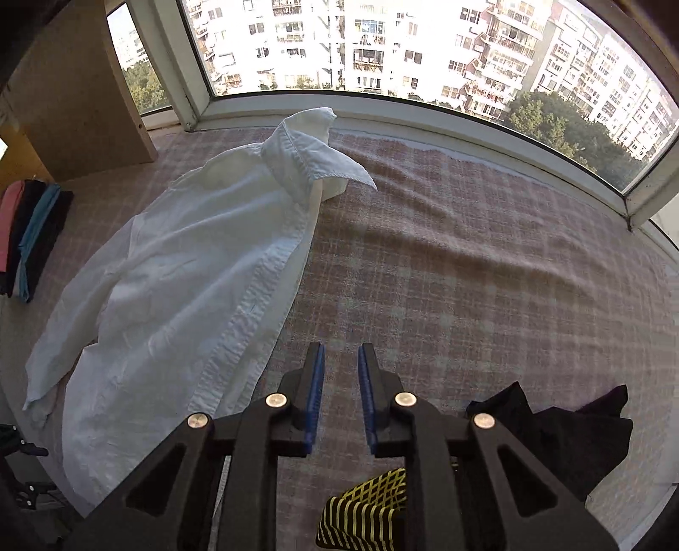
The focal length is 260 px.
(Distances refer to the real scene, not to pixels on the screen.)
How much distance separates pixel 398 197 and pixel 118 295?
0.352 metres

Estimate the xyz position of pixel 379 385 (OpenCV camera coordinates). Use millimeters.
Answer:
(14, 37, 88)

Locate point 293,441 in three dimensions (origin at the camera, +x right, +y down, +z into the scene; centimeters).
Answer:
(-1.4, 4.6, 6.6)

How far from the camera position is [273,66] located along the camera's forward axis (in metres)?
0.284

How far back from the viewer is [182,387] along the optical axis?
21.3 cm

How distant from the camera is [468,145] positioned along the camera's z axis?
333 mm

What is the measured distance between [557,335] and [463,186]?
233 mm

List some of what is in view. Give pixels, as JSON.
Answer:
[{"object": "window", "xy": [361, 47]}]

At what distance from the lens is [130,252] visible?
0.265 metres

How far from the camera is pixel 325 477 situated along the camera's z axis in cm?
19.2

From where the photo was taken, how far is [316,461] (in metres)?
0.198

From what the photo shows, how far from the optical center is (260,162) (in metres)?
0.267

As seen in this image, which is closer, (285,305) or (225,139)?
(285,305)

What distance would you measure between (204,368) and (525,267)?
377 millimetres

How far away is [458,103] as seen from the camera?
1.062 feet

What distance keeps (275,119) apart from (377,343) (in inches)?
13.80

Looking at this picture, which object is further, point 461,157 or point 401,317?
point 461,157
